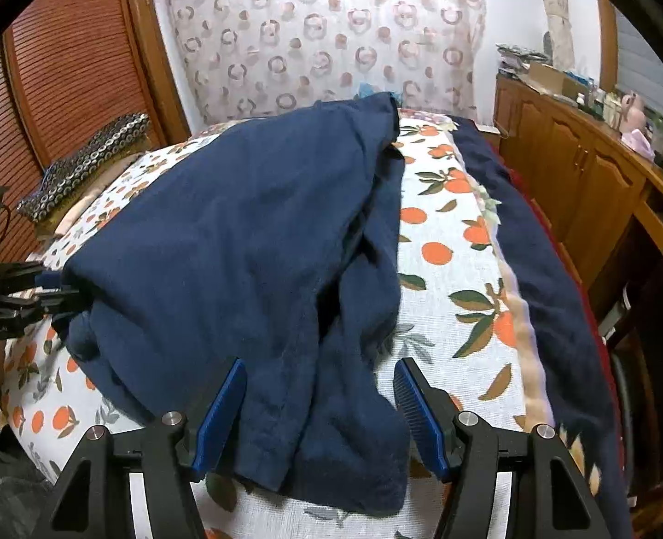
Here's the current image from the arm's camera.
distance the dark blanket at pixel [547, 270] to the spot at pixel [458, 492] (centimetres): 60.5
the patterned pillow at pixel [86, 160] depth beyond the spot at pixel [90, 434] (centimetres): 27.8
the spot at pixel [242, 56]/the dark blanket at pixel [547, 270] closer to camera: dark blanket at pixel [547, 270]
farther object (the spot at pixel [458, 492] | the spot at pixel [282, 469]): spot at pixel [282, 469]
range offset the spot at pixel [295, 107] behind the spot at pixel [482, 383] (centimetres): 178.4
depth to the spot at pixel [478, 300] (centimetres): 15.0
the patterned pillow at pixel [86, 160]–the spot at pixel [482, 383] distance (centimetres): 58.3
